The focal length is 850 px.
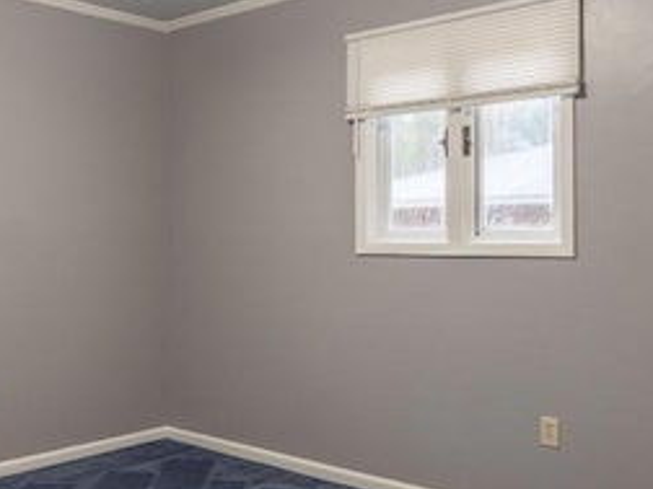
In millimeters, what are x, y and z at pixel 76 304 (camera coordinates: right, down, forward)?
(-1347, 320, 4422)

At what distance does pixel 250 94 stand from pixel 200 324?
132cm

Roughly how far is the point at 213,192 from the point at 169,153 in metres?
0.44

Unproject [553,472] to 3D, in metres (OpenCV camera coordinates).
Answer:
(0.87, 0.91, 3.60)

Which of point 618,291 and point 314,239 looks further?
point 314,239

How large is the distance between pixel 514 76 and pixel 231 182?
165 centimetres

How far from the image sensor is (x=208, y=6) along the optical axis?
462 centimetres

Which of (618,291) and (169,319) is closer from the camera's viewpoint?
(618,291)

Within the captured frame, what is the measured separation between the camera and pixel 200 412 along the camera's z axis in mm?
4796

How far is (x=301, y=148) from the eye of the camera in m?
4.38

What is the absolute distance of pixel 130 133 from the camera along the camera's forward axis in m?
4.74

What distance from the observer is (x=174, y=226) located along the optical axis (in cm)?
493

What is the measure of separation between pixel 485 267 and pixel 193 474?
1.76 meters

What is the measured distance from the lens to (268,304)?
14.8 ft

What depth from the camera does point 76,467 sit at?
4243 millimetres

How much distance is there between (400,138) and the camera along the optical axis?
413 cm

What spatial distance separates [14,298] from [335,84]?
193 cm

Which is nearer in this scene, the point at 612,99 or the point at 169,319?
the point at 612,99

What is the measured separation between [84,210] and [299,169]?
1181 millimetres

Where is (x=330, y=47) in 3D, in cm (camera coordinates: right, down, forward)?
(0, -97, 427)

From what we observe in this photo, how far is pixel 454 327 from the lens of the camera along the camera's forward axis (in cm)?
386
